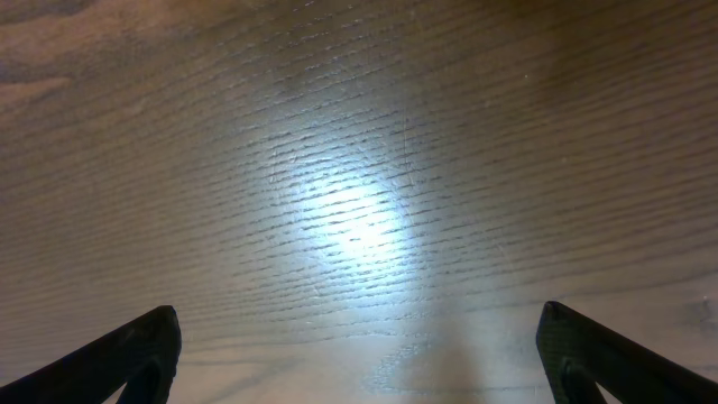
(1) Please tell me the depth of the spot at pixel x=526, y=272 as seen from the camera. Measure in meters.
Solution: 0.175
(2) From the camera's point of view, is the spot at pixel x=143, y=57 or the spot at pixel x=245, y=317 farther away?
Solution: spot at pixel x=245, y=317
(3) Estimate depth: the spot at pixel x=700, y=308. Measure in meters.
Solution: 0.178
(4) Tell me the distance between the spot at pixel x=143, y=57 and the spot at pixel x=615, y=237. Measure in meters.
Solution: 0.212
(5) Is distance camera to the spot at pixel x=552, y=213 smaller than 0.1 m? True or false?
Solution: False
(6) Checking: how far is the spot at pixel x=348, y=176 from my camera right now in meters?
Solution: 0.157
